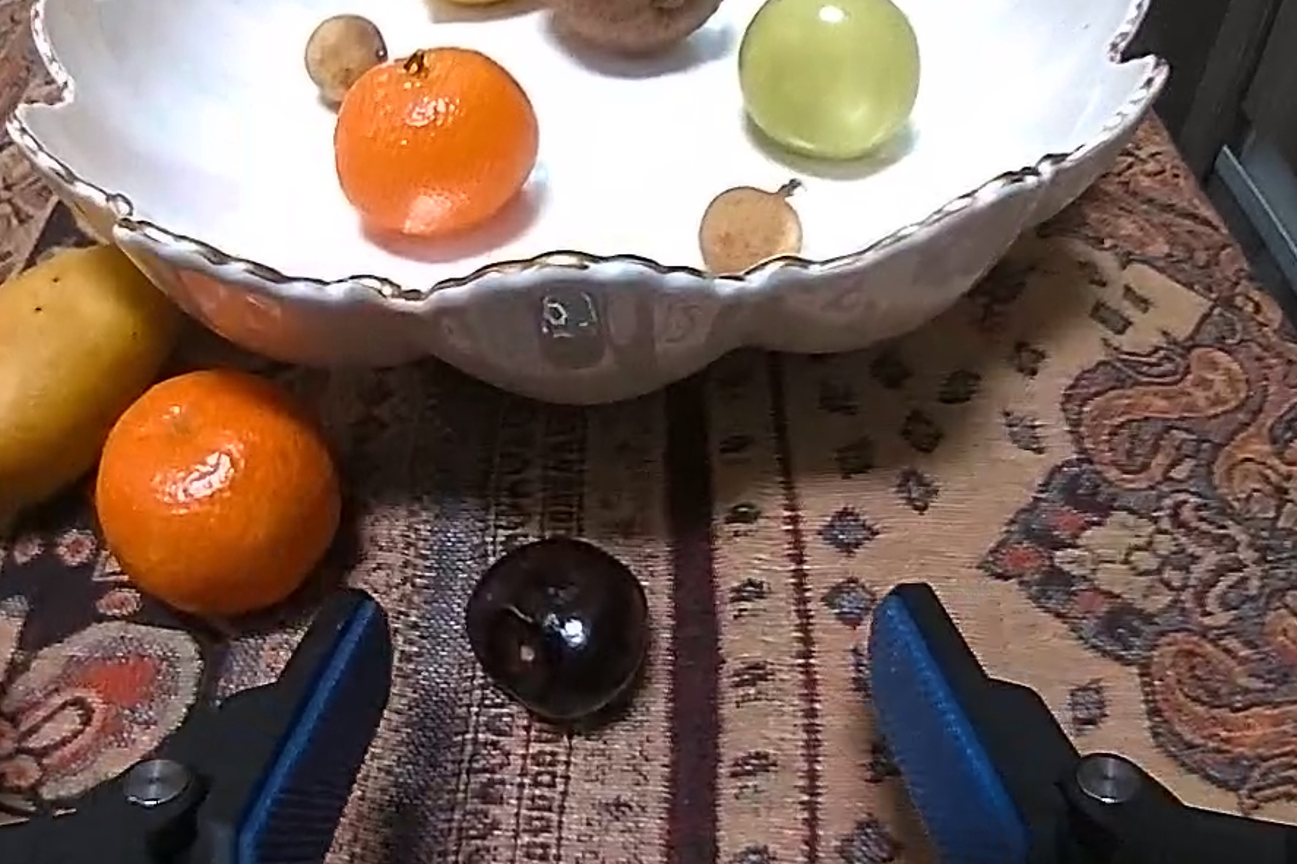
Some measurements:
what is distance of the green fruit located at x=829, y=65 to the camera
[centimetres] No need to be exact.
around 21 cm
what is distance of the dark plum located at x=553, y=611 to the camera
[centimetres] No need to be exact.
around 13 cm
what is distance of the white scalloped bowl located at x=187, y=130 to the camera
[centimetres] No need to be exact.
around 21 cm
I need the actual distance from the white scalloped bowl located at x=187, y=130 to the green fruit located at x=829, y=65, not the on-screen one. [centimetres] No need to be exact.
around 17 cm
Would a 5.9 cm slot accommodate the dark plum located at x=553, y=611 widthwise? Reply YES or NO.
YES
